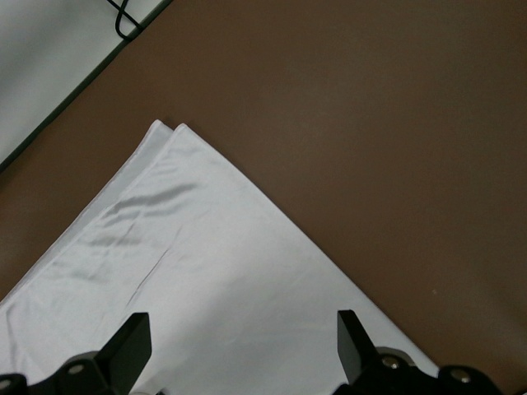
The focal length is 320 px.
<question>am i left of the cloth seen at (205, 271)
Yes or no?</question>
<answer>no</answer>
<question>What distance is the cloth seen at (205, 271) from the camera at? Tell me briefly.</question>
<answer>Maybe 580 mm.</answer>
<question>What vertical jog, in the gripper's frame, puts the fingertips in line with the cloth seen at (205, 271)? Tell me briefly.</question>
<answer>The gripper should go 121 mm down.</answer>
